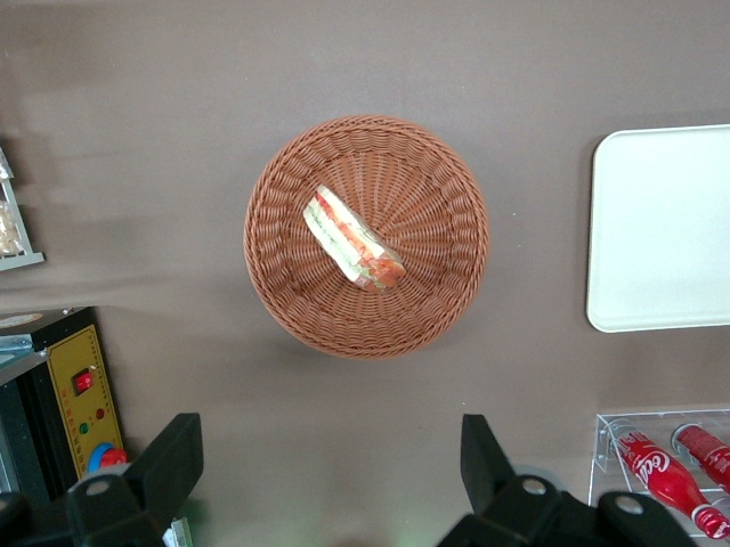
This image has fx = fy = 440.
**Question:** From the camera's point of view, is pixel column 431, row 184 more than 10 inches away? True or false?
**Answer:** True.

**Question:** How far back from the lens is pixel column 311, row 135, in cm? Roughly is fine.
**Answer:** The z-distance from the camera to pixel column 311, row 135 is 51 centimetres.

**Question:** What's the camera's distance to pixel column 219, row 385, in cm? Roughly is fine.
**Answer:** The distance from the camera to pixel column 219, row 385 is 63 centimetres.

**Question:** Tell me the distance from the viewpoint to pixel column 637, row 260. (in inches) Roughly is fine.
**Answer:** The camera is separated from pixel column 637, row 260 by 23 inches.

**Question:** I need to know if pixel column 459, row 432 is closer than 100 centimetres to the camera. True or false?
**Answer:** True.

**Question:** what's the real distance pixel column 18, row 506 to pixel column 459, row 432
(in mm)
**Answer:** Pixel column 459, row 432 lies at a distance from pixel column 18, row 506 of about 610 millimetres.

